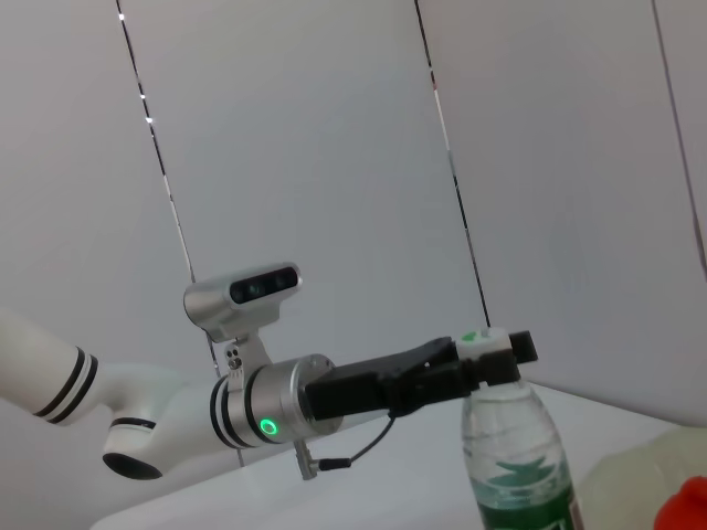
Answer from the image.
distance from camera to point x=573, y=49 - 72 cm
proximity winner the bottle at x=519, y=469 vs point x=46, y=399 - the bottle at x=519, y=469
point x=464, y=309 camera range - 102 cm
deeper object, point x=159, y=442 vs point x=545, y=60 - point x=545, y=60
